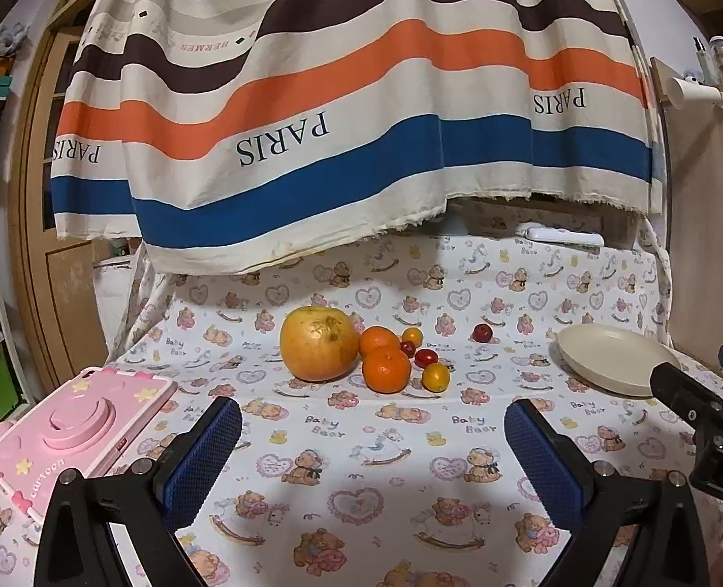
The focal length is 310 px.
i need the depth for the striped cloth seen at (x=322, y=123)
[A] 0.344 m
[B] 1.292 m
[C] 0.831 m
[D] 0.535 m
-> A
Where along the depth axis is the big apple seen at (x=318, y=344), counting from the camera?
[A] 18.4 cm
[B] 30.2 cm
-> B
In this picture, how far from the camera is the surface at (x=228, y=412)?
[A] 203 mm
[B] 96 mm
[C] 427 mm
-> B
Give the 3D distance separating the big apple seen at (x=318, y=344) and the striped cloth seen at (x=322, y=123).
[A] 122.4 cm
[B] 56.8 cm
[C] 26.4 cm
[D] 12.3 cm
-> C
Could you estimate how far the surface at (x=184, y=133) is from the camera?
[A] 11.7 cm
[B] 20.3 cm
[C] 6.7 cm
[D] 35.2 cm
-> D
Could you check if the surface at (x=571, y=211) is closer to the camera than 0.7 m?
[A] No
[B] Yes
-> B
